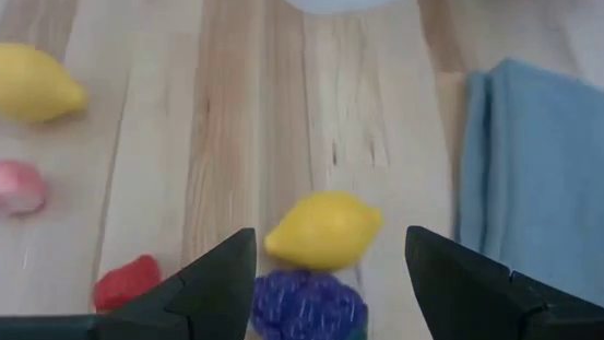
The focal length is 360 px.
The point at x=434, y=166 is how far from the point at x=247, y=289 (cm)? Reply in plain English.
Around 18.7 cm.
I wonder if the point at x=367, y=30 is further away from the camera than the point at x=434, y=166. Answer yes or no.
yes
The point at x=252, y=18 and the point at x=214, y=196: which of them is farther from the lens? Reply in plain English.
The point at x=252, y=18 is the more distant one.
Looking at this photo, what's the depth of the point at x=247, y=289 (cm)? Reply in plain English.
Approximately 9.1 cm.
Does the point at x=590, y=182 fall at a range of less than 10 cm from the camera? Answer yes or no.
no
Give me the depth of the point at x=133, y=70. I need it in cm. Reply in plain English.
It's about 24.2 cm away.
Estimate the distance that separates the point at x=590, y=182 and the point at x=252, y=18. I need it in cm. Reply in plain English.
The distance is about 25.8 cm.
